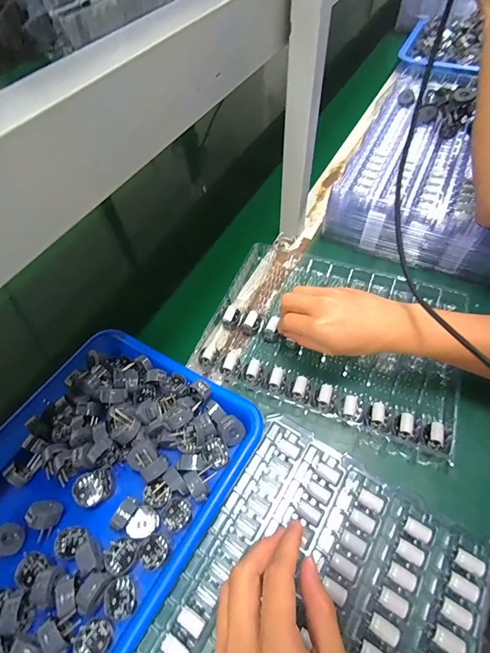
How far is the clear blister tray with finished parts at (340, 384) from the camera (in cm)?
42.7
